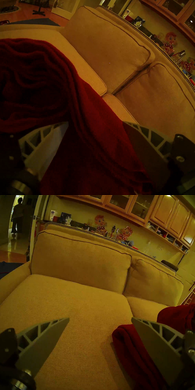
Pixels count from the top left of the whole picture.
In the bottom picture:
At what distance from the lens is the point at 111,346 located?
289 millimetres

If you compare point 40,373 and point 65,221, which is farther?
point 65,221

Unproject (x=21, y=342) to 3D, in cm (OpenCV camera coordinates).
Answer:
(-5.5, 3.5, 5.9)

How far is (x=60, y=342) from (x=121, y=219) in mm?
2296

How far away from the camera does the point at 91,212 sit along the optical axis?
1.67 m

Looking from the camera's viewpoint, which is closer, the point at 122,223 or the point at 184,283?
the point at 122,223

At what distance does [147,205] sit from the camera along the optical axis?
1391 millimetres

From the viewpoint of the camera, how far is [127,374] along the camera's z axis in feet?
0.75

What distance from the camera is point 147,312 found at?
53.8 cm

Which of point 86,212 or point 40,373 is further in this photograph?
point 86,212

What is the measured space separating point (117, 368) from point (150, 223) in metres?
2.28

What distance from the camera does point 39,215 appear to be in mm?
1496

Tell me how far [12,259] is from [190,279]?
399.2 cm

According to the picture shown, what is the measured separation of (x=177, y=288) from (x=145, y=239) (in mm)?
1746

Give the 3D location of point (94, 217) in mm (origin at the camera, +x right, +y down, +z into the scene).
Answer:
(-63, -1491, 1729)

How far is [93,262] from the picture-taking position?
0.57 meters

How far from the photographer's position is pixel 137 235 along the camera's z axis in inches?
76.60
